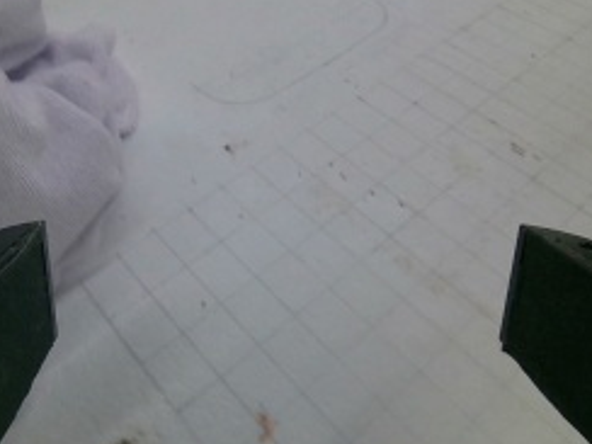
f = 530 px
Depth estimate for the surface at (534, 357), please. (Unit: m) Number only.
0.097
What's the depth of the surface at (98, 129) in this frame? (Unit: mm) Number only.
181
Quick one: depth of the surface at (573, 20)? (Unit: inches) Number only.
14.3
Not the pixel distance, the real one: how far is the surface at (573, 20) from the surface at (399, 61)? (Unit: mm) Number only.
129
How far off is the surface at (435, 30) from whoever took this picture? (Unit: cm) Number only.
34.4
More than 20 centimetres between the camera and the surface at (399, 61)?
yes
